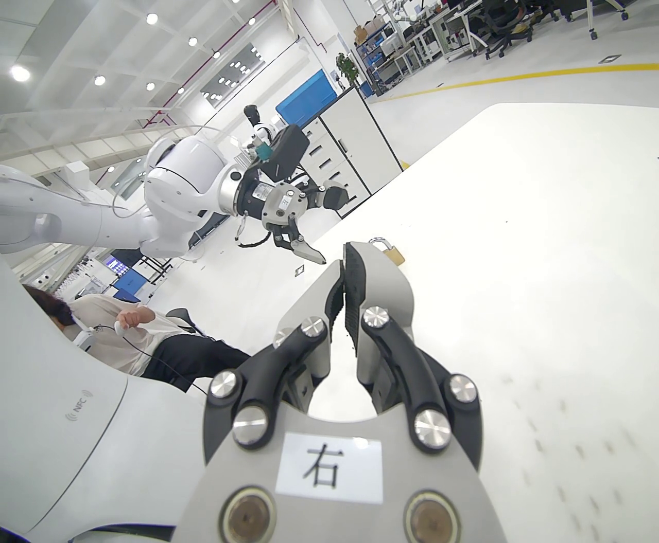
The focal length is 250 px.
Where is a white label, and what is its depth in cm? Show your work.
Location: (316, 466)
Edges: (280, 464), (382, 472)
Size in the image = √((382 − 280)² + (472 − 464)²) = 102 px
Physical size ≈ 2.2 cm
Distance from the camera = focal length × physical size / size in the image = 250 × 2.2 / 102 = 5.4 cm
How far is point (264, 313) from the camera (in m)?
2.244
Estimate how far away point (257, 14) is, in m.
4.852
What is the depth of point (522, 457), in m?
0.161
